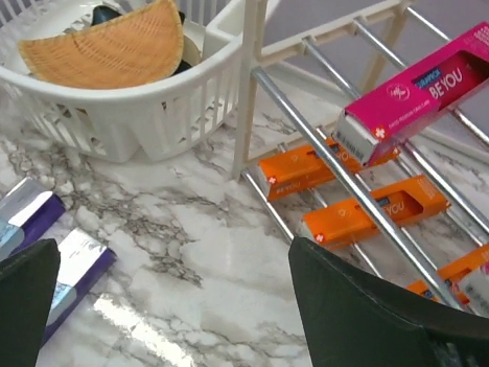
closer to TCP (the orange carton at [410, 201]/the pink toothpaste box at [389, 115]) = the pink toothpaste box
